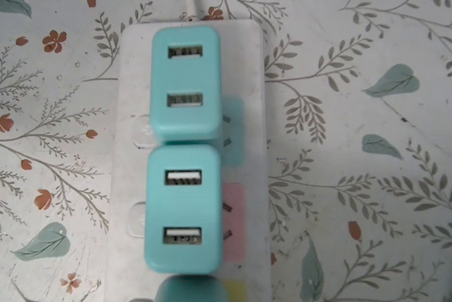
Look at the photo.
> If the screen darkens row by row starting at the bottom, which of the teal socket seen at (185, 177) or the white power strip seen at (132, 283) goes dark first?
the white power strip
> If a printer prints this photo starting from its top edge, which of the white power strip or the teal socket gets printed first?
the teal socket
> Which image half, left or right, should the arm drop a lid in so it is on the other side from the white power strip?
right
